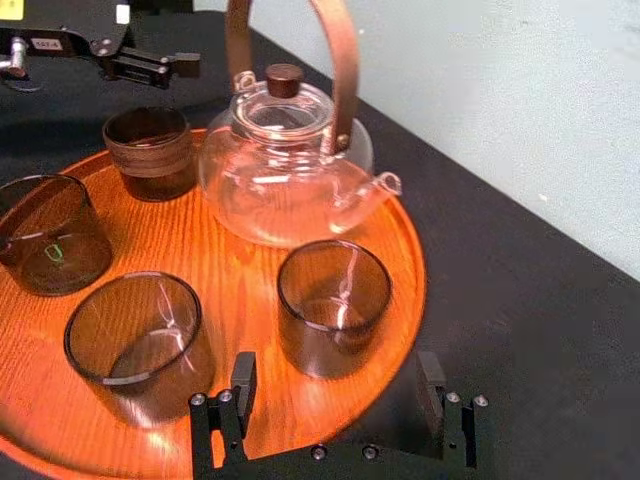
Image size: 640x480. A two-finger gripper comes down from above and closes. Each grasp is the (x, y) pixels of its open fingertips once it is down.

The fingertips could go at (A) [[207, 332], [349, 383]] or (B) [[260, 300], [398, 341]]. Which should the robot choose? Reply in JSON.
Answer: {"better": "B", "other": "slips"}

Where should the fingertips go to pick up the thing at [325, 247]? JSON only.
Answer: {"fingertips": [[261, 299], [401, 317]]}

